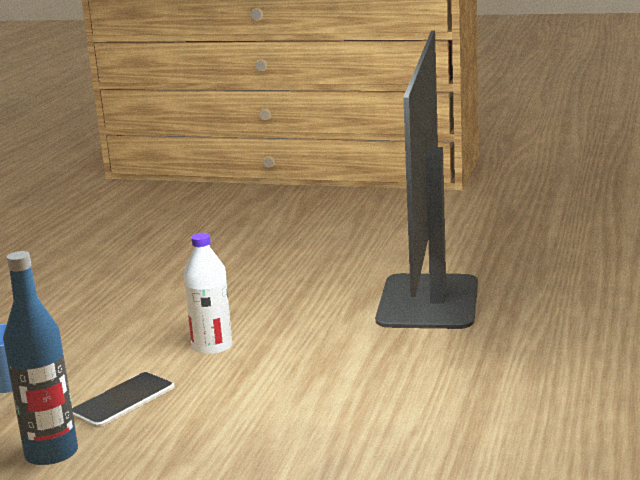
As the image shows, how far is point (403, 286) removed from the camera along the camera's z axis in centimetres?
203.8

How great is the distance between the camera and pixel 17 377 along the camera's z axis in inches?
59.57

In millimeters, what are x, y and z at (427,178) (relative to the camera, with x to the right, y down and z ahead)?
(181, -104, 1879)

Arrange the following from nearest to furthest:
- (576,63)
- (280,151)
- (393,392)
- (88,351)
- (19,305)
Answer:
(19,305) < (393,392) < (88,351) < (280,151) < (576,63)

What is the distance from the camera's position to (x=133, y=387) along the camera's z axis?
173.9 centimetres

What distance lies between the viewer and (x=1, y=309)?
207.8 cm

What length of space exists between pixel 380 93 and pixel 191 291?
2.899ft

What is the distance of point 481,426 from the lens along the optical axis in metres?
1.582

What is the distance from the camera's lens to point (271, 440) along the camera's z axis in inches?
62.26

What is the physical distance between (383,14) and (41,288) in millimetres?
946

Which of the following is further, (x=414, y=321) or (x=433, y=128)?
(x=433, y=128)

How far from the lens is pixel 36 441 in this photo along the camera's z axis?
154.4 centimetres

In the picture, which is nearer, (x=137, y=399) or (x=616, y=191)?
(x=137, y=399)

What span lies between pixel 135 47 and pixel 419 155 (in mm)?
1111

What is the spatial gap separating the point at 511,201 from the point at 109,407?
3.708 ft

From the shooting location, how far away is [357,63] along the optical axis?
2.508 meters

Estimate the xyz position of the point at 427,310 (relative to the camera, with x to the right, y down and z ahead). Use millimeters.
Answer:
(187, 122, 1934)
